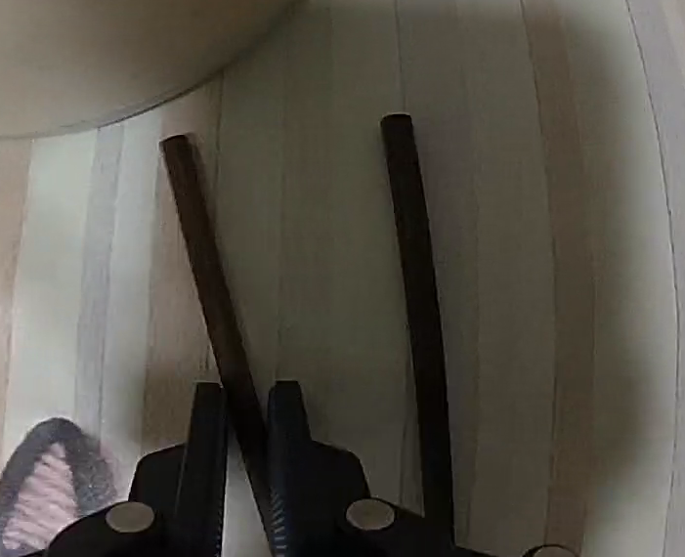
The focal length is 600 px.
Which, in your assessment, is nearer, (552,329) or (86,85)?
(86,85)

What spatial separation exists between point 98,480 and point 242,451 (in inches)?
1.36

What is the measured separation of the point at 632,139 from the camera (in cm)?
15.7

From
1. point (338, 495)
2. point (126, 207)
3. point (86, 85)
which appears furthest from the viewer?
point (126, 207)

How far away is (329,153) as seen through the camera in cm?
14.2

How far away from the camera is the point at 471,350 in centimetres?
14.1

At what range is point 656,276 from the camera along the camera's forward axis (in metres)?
0.152

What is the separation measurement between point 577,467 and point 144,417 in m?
0.108

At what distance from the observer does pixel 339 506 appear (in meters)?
0.086

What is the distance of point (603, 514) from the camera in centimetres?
14.1

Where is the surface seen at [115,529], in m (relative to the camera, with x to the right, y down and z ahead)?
(-0.030, 0.035, 0.072)

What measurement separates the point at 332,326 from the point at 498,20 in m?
0.098

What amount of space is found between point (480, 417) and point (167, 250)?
84 mm

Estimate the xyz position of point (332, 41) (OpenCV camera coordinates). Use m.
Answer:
(-0.001, -0.061, 0.147)

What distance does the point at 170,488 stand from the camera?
8.7 centimetres

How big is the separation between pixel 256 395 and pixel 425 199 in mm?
61

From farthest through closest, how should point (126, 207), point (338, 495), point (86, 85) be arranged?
point (126, 207) > point (86, 85) > point (338, 495)

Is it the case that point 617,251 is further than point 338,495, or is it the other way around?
point 617,251

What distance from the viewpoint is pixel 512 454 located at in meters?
0.139

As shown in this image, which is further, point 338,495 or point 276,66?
point 276,66

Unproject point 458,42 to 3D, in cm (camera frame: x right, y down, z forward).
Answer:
(3.3, -6.3, 15.2)

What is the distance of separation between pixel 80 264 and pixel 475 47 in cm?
11.7

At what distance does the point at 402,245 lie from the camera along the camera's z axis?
0.141 metres
